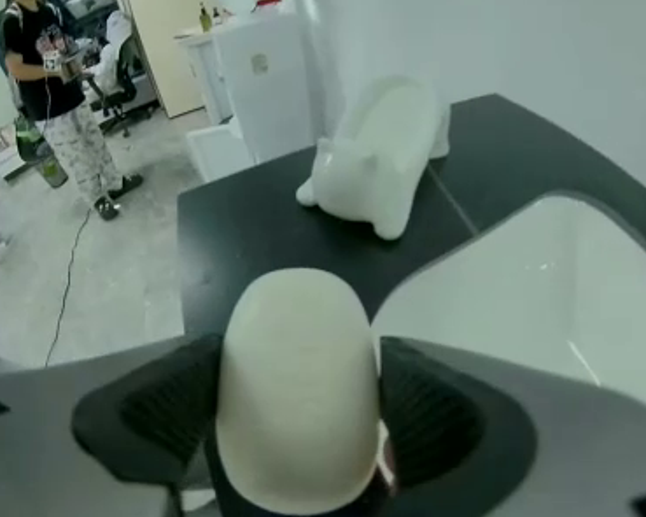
Question: Can you see whether the spot at pixel (140,120) or the spot at pixel (443,226) is farther from the camera?
Answer: The spot at pixel (140,120)

Question: How do the spot at pixel (144,174) and the spot at pixel (98,242) compare, which is closer to the camera?
Answer: The spot at pixel (98,242)

Question: Length of the straight line joining the point @ (379,169) and the spot at pixel (443,226)?
Answer: 7.4 cm

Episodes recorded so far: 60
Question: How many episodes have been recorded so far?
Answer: 60 episodes

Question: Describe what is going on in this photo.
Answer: A gripper with dark fingers holds a smooth, pale oval object near a dark tabletop with a white animal-shaped holder and a white basin, while a person stands in the background.

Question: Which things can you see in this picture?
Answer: A gripper holding a pale oval object, a white animal-shaped holder, a white basin, a dark tabletop, a person, an office chair and a cable on the floor.

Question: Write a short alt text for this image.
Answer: A gripper holds a pale oval object beside a dark table with a white animal-shaped holder on it.

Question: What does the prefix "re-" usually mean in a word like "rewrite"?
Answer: It usually means "again", so "rewrite" means to write again.

Question: How far does the camera sit from the point @ (379,169)?
Answer: 16.8 cm

